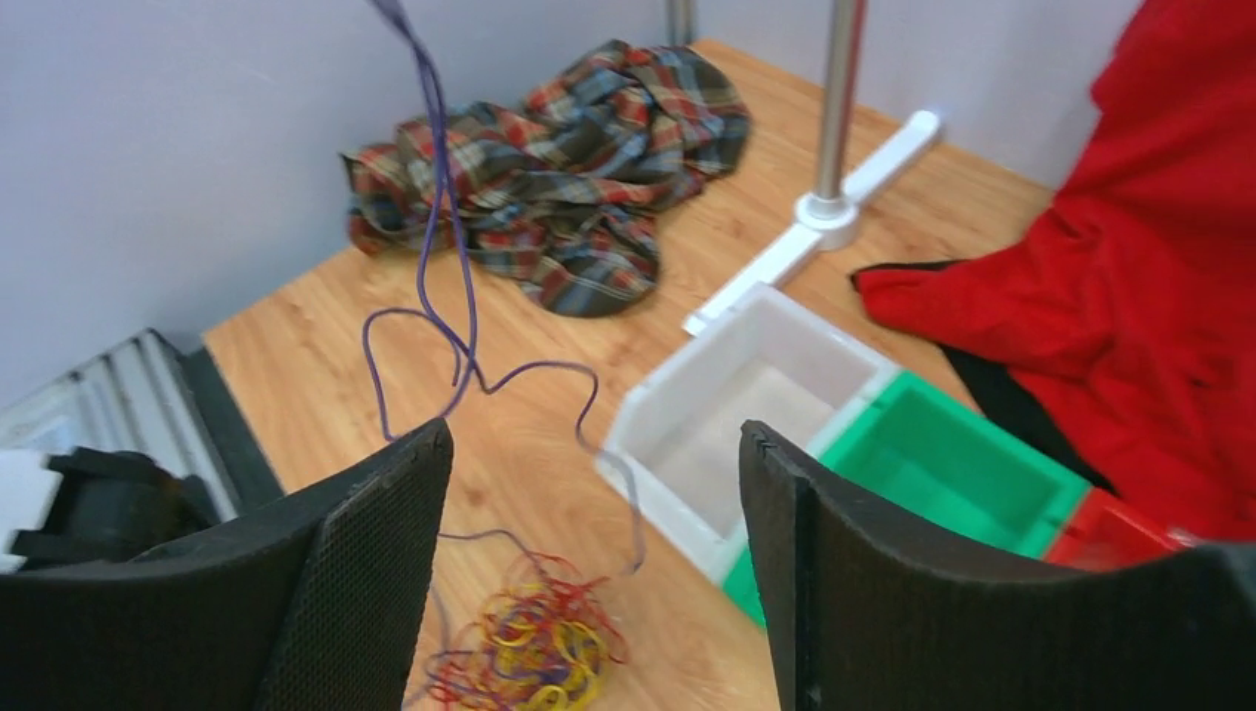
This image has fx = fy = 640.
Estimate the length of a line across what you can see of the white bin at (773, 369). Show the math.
Physical size ≈ 18.4 cm
Edges: (648, 519), (818, 317)
Apparent size = sqrt((818 - 648)^2 + (519 - 317)^2) = 264 px
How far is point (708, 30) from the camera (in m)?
0.84
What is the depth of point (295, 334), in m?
0.61
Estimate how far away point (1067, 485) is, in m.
0.36
